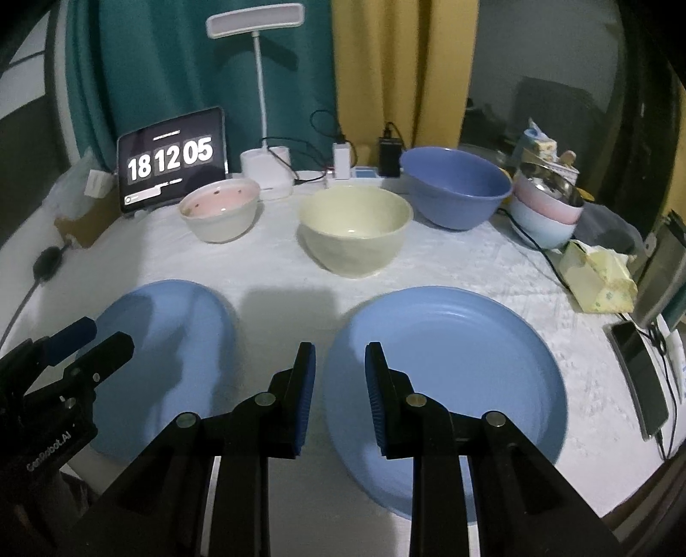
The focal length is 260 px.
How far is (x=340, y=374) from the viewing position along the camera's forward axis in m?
0.173

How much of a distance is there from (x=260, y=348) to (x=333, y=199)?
18.9 cm

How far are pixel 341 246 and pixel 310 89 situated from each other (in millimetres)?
392

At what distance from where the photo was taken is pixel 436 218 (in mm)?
333

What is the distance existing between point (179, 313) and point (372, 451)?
219 millimetres

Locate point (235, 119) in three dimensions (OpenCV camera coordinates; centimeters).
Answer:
(-20.3, -31.0, 41.6)

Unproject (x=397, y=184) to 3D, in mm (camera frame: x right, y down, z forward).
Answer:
(100, -166, 433)

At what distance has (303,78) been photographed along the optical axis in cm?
40.0

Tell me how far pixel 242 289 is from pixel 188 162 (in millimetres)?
329

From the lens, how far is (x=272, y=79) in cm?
38.0

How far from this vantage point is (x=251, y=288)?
274 millimetres

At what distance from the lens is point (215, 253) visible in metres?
0.318

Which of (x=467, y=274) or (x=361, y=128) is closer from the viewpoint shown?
(x=467, y=274)

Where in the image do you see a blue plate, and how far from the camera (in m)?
[463, 386], 0.181 m

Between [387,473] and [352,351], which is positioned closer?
[387,473]

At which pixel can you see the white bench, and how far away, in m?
(279, 274), 0.289 m

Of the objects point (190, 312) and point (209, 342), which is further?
point (190, 312)

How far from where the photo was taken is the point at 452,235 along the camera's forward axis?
34.5cm

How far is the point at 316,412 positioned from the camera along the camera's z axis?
0.178 meters
